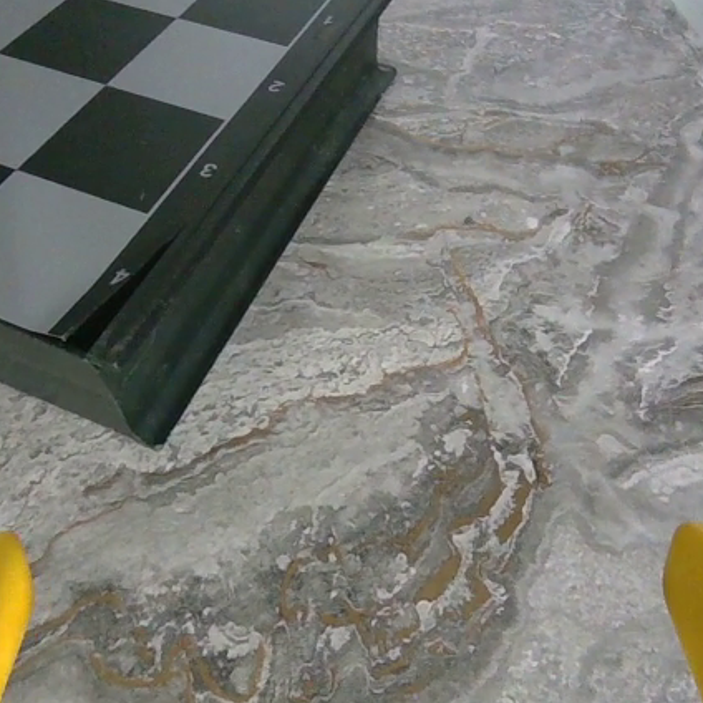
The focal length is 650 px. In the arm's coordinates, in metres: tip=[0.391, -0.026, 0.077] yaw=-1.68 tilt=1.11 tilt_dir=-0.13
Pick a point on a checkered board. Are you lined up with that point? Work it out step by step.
Checkered board: at (60, 135)
Going straight down, the gripper lands at: (343, 649)
Offset right in the image ~ -0.075 m
Offset up in the image ~ 0.117 m
Image right, in the arm's axes = (cos(yaw), sin(yaw)) = (cos(-1.68), sin(-1.68)) = (-0.109, -0.994)
Image up, in the arm's axes = (-sin(yaw), cos(yaw)) = (0.994, -0.109)
Move = offset right * image right + offset up * image up = -0.075 * (-0.109, -0.994) + 0.117 * (0.994, -0.109) = (0.124, 0.062) m
New position = tip + move = (0.391, -0.026) + (0.124, 0.062) = (0.515, 0.036) m
Distance to move = sqrt(0.124**2 + 0.062**2) = 0.139 m
Lined up (within 0.02 m)? 0.139 >= 0.02, so no
